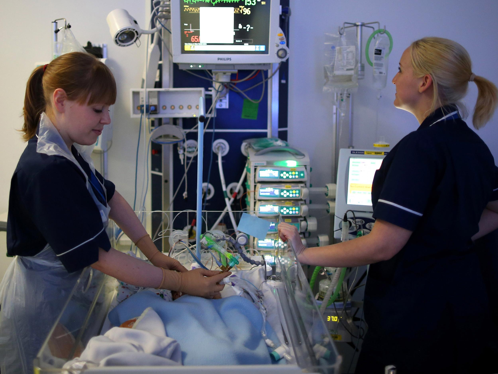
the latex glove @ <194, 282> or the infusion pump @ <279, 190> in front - The latex glove.
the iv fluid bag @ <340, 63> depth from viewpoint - 2.66 metres.
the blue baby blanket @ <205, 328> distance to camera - 1.30 metres.
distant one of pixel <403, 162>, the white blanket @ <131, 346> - Pixel <403, 162>.
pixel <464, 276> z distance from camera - 1.53 metres.
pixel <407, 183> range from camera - 1.46 metres.
